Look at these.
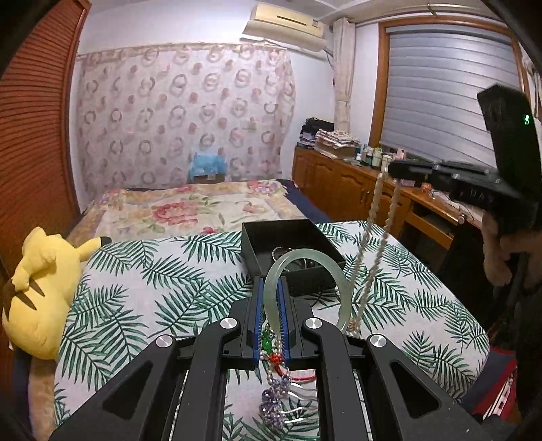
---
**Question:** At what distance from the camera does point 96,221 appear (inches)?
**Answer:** about 31.7 inches

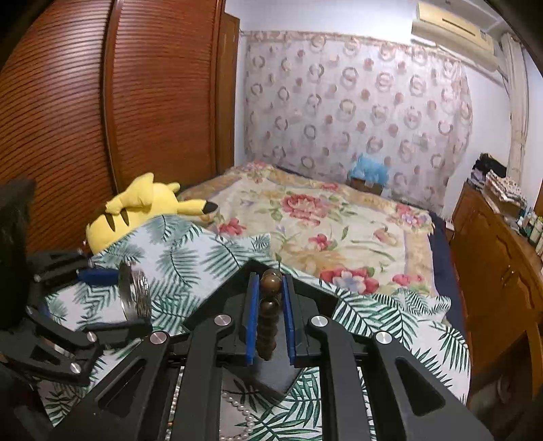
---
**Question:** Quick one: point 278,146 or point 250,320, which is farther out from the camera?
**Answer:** point 278,146

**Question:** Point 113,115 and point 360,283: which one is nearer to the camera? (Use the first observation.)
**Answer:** point 360,283

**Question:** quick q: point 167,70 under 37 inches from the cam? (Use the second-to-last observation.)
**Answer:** nope

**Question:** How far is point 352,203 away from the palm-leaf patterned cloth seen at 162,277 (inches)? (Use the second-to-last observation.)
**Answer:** about 62.0 inches

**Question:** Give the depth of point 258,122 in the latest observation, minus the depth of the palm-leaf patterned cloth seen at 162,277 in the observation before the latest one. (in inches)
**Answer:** 69.2 inches

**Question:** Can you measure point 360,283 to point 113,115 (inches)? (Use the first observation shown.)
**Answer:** about 88.6 inches

